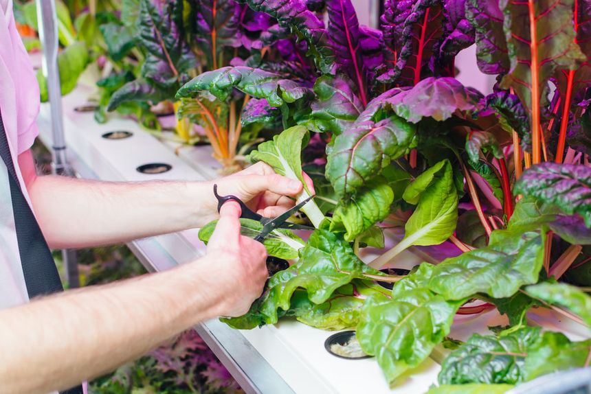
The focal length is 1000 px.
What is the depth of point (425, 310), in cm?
119.6
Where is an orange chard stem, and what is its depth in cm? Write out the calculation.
Pixel: (564, 117)
Edge pixels: (559, 162), (575, 1)
Apparent span = sqrt((575 - 559)^2 + (162 - 1)^2) = 162 px
Real span: about 21.9 cm
Depth = focal length * real span / apparent span = 1000 * 21.9 / 162 = 135.2 cm
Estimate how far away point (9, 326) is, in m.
1.15
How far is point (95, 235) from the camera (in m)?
1.59
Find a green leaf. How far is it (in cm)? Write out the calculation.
Pixel: (310, 276)
Edge pixels: (231, 326), (352, 250)
Apparent span = sqrt((352 - 231)^2 + (326 - 250)^2) = 143 px
Real span: about 19.1 cm
Depth = focal length * real span / apparent span = 1000 * 19.1 / 143 = 133.6 cm
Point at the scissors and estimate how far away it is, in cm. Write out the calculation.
Pixel: (262, 219)
Edge pixels: (218, 203), (313, 228)
Apparent span = sqrt((313 - 218)^2 + (228 - 203)^2) = 98 px
Real span: about 14.2 cm
Depth = focal length * real span / apparent span = 1000 * 14.2 / 98 = 144.9 cm
